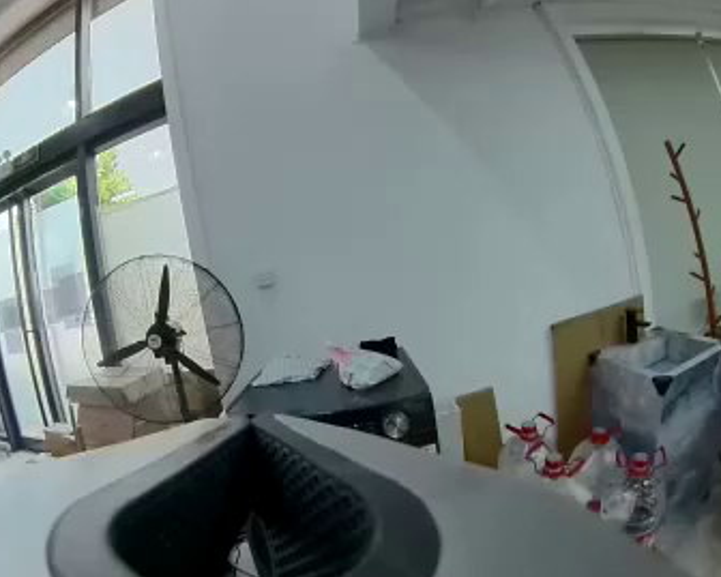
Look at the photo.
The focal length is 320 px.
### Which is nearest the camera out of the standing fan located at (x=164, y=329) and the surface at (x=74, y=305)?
the standing fan located at (x=164, y=329)

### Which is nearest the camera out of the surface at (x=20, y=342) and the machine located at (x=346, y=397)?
the machine located at (x=346, y=397)

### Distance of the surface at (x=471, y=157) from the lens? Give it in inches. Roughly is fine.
73 inches

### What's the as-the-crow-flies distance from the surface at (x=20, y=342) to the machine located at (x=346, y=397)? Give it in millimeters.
3414 millimeters

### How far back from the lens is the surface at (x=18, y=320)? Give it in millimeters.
2038 millimeters

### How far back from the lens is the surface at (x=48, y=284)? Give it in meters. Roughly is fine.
2.06 meters

